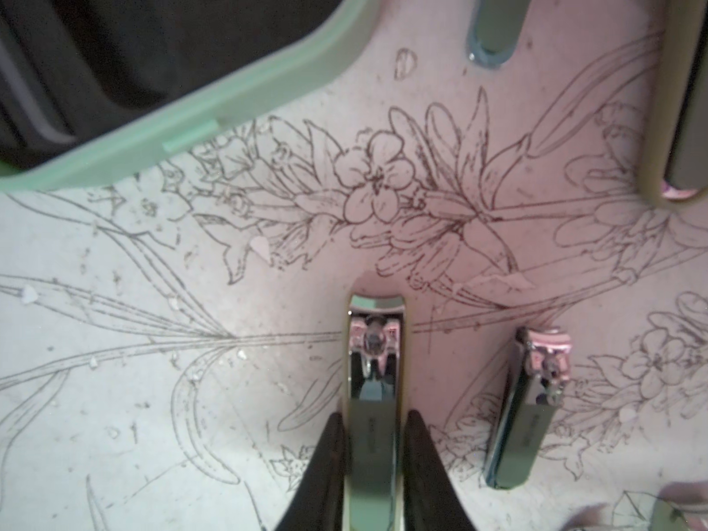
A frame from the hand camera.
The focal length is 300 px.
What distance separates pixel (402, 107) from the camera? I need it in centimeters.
Approximately 7.4 centimeters.
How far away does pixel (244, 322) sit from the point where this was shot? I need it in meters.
Approximately 0.092 meters.
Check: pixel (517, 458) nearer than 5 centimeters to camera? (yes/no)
No.
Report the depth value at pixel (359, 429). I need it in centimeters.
Approximately 8.4 centimeters.
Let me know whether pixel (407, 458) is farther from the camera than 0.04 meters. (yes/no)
Yes.
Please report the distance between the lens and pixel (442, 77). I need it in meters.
Approximately 0.071 meters.
